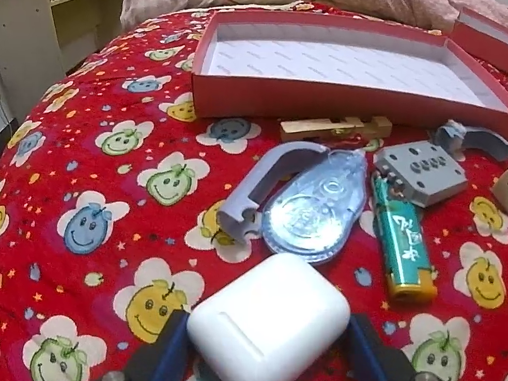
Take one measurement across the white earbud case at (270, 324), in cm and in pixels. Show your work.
Real span ≈ 4.1 cm
Edges: (233, 280), (307, 368)
Span in pixels = sqrt((307 - 233)^2 + (368 - 280)^2) = 115 px
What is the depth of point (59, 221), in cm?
14.5
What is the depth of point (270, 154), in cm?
16.1
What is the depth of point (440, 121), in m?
0.197
